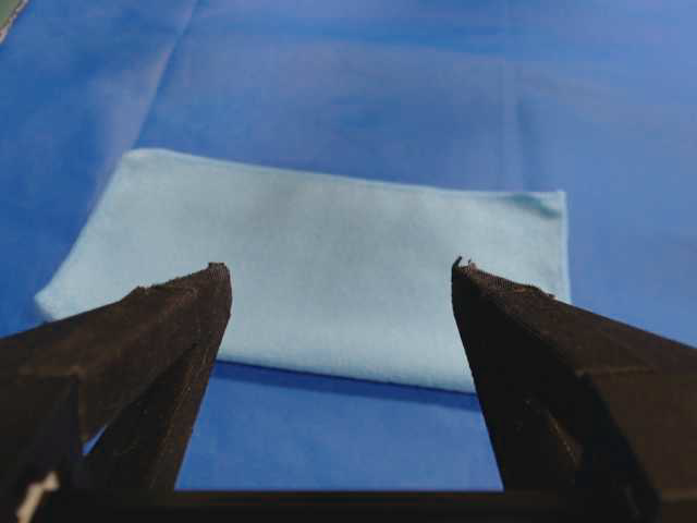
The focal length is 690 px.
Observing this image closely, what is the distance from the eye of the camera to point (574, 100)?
505mm

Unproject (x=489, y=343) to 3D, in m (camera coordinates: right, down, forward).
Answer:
(0.030, 0.017, 0.137)

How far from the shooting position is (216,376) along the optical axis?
1.191 ft

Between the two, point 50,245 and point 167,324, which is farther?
point 50,245

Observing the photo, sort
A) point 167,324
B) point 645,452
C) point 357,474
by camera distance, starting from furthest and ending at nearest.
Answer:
point 357,474 → point 167,324 → point 645,452

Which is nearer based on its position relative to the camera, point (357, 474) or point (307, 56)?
point (357, 474)

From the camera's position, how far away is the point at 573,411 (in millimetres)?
96

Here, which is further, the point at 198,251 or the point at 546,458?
the point at 198,251

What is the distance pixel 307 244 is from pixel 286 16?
24.6 centimetres

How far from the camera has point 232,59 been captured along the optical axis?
53.7 centimetres

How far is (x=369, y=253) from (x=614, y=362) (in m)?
0.313

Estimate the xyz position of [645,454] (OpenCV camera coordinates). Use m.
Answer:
(0.039, 0.025, 0.088)

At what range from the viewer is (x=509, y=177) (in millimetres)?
455

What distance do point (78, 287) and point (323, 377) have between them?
0.151m

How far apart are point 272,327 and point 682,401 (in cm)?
29.8

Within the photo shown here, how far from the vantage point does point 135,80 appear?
523 millimetres

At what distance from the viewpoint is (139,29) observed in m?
0.560

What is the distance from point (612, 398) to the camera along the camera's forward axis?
0.293ft

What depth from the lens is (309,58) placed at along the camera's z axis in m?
0.537

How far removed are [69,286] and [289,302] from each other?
0.415 ft

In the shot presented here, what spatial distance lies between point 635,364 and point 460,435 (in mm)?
257

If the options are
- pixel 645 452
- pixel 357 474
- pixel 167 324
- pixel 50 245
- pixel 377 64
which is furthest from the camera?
pixel 377 64

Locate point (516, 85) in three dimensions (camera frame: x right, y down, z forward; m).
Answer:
(0.135, -0.128, 0.515)
